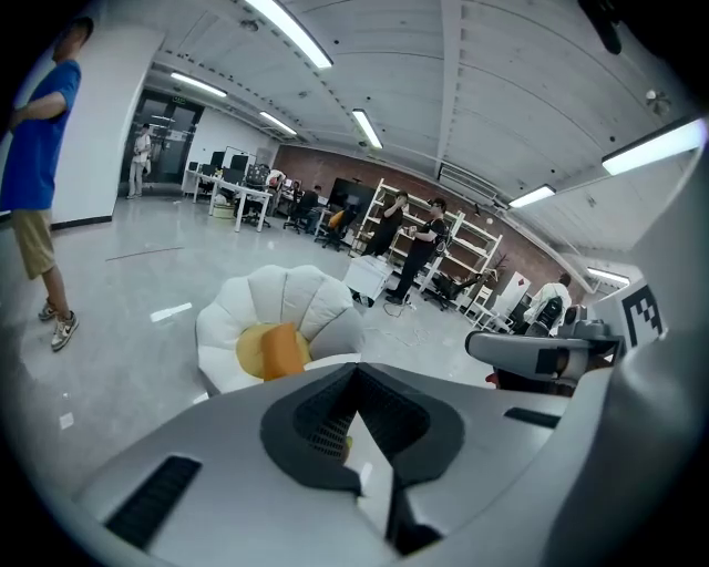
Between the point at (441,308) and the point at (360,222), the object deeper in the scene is the point at (360,222).
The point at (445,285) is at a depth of 317 cm.
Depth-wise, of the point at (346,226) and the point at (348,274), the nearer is the point at (348,274).
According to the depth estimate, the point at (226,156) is 346 cm from the camera.
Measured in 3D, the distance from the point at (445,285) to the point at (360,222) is 252 cm.
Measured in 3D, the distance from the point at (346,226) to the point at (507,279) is 409 cm.
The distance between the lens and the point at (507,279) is 318 cm.
